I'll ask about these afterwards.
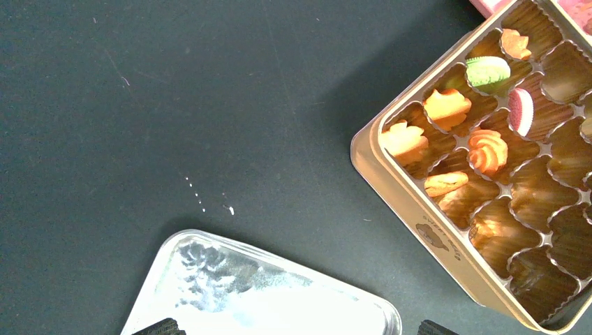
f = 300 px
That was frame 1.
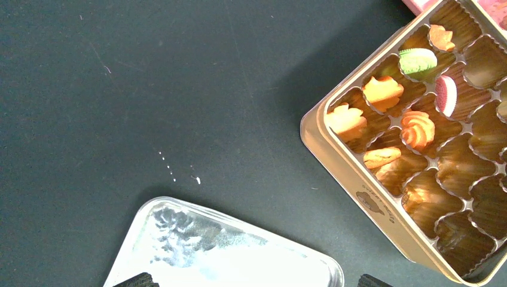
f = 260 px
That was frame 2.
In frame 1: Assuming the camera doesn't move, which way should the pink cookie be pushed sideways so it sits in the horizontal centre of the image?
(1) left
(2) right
(1) left
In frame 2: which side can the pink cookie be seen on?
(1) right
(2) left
(1) right
